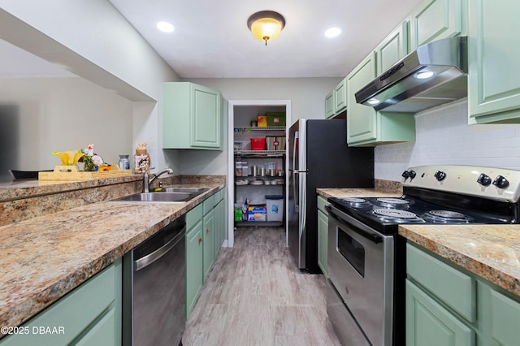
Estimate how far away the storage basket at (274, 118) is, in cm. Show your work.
Edges: (266, 119), (285, 119)
Real size ~ 33.9 cm
Apparent size = 285 - 266 = 19 px
Focal length ~ 220 px
Depth = focal length * real size / apparent size = 220 * 33.9 / 19 = 392.5 cm
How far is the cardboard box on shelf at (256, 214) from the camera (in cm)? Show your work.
Edges: (246, 213), (266, 213)
Real size ~ 36.6 cm
Apparent size = 266 - 246 = 20 px
Depth = focal length * real size / apparent size = 220 * 36.6 / 20 = 402.6 cm
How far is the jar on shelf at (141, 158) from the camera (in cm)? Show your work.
Edges: (142, 143), (142, 172)
Real size ~ 31.7 cm
Apparent size = 172 - 143 = 29 px
Depth = focal length * real size / apparent size = 220 * 31.7 / 29 = 240.5 cm
